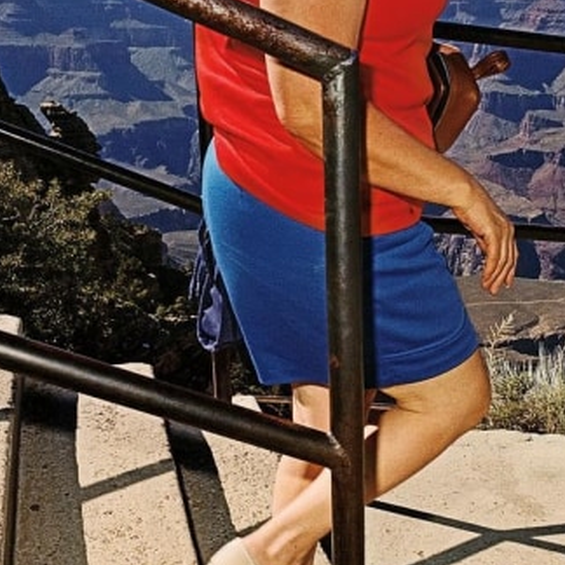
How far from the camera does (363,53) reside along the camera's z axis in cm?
146

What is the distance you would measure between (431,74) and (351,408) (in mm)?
667

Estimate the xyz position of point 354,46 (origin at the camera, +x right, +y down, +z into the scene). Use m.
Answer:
(0.09, -0.29, 1.33)

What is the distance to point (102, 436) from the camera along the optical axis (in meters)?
2.46

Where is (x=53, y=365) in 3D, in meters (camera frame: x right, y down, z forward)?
(-0.25, 0.09, 1.16)

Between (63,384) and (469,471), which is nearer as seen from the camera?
(63,384)

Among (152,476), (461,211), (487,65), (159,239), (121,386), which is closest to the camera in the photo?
(121,386)

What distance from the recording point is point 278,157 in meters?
1.49

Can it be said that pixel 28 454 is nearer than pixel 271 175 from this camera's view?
No

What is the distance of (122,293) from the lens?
1528 cm

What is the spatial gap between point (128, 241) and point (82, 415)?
21609 millimetres

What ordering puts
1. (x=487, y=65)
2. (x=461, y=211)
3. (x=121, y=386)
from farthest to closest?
(x=487, y=65) → (x=461, y=211) → (x=121, y=386)

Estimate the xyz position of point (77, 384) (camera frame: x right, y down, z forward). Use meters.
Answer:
(-0.23, 0.11, 1.18)

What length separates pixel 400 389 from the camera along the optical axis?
164cm

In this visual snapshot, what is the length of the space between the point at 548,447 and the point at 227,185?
1.59 meters

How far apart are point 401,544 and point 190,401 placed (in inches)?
48.8

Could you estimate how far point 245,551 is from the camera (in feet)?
5.85

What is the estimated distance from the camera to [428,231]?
5.34 ft

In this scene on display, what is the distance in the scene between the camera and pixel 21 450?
94.6 inches

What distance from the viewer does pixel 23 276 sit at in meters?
11.8

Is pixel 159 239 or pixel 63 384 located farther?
pixel 159 239

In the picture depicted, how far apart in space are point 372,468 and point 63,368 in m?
0.71

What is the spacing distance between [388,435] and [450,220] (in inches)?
27.1
